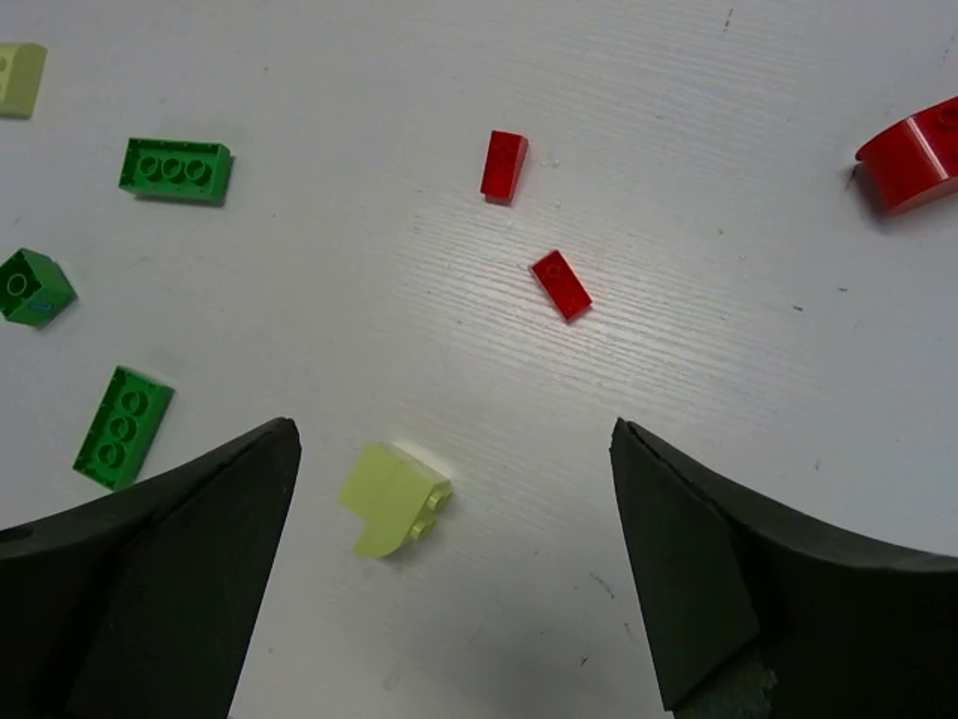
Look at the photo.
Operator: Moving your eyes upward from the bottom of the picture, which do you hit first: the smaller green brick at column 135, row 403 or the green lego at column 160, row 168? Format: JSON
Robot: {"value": "the smaller green brick"}
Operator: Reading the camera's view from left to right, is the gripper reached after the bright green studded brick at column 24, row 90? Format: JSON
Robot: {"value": "yes"}
